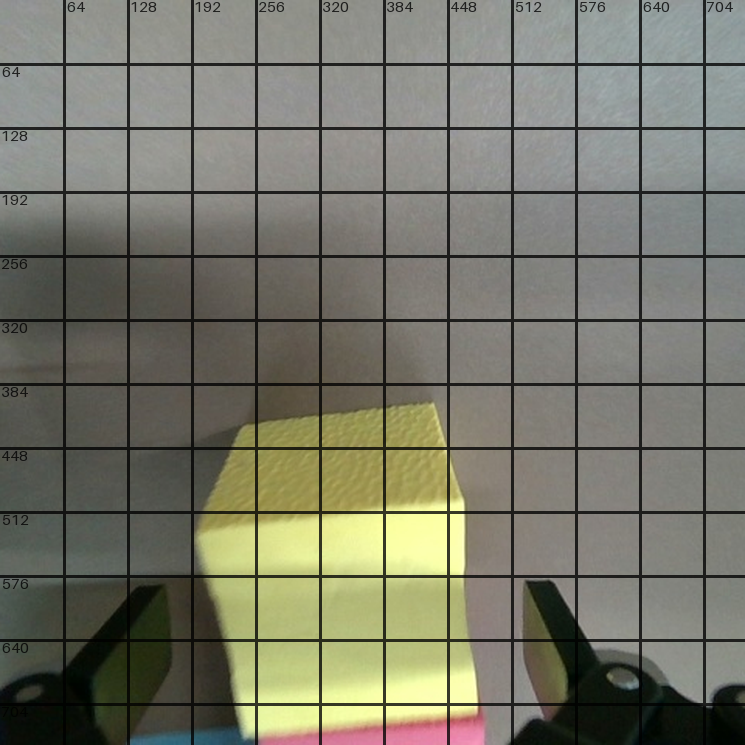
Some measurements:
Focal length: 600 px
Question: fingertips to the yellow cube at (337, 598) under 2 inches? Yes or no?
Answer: Yes.

